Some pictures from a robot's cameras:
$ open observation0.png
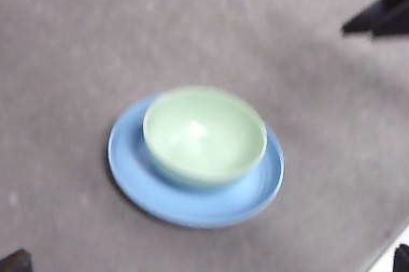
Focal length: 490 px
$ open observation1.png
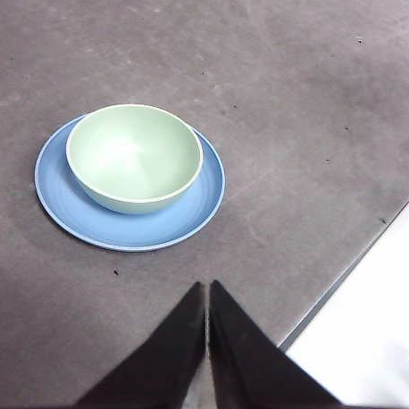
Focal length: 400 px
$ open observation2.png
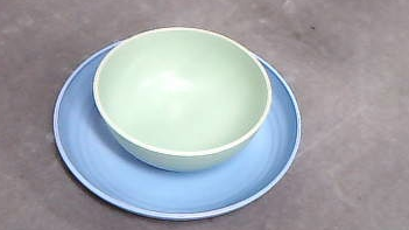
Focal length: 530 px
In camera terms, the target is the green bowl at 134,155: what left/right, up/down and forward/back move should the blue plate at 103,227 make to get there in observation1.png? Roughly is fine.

Right by 2 cm / up by 8 cm / forward by 5 cm

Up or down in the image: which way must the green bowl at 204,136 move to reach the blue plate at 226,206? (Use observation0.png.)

Down

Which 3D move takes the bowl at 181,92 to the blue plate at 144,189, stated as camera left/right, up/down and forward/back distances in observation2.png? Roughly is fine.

Left by 2 cm / down by 8 cm / back by 5 cm

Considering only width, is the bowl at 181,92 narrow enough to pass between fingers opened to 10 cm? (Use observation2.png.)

No

